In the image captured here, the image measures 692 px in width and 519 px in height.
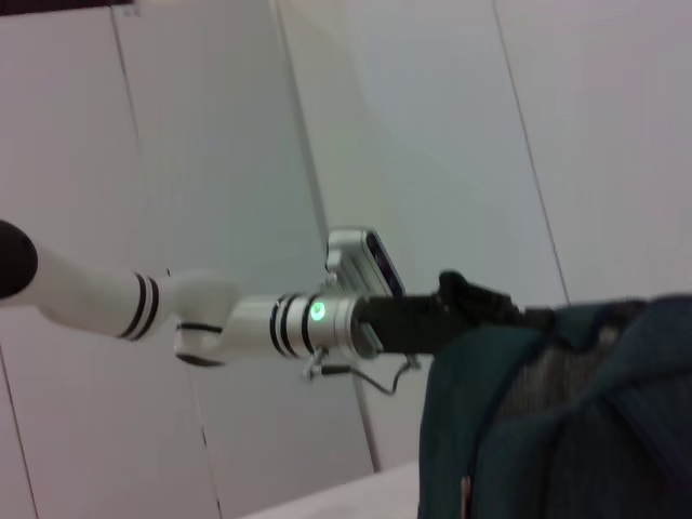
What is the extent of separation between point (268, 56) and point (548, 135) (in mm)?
974

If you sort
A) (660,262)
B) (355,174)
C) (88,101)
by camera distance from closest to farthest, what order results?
(660,262)
(355,174)
(88,101)

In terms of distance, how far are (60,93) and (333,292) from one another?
113.6 cm

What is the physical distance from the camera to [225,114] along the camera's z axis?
1.533m

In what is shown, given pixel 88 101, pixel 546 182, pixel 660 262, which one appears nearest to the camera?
pixel 660 262

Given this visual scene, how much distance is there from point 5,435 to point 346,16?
1077mm

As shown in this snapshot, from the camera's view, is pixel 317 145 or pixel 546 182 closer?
pixel 546 182

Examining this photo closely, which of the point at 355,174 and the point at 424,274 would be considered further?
the point at 355,174

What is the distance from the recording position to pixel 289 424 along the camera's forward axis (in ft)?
4.938

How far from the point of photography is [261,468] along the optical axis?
149.1 centimetres

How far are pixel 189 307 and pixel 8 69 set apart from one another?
3.689 ft

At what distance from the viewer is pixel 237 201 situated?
4.983ft

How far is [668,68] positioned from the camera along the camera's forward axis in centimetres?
59.7

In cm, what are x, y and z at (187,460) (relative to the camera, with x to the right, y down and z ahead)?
(-36.8, 43.8, 146.2)

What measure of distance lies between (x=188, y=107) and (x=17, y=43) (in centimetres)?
38.7

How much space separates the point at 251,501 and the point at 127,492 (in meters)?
0.269

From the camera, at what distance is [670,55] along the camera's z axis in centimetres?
59.2

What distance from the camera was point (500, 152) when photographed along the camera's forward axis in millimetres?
836

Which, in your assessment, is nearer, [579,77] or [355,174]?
[579,77]

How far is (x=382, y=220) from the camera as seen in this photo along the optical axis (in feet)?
3.915

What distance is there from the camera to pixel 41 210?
1434 millimetres

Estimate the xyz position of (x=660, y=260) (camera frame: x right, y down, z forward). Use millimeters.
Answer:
(302, -3, 651)

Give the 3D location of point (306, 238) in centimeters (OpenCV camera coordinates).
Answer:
(-11.0, -5.8, 153.6)
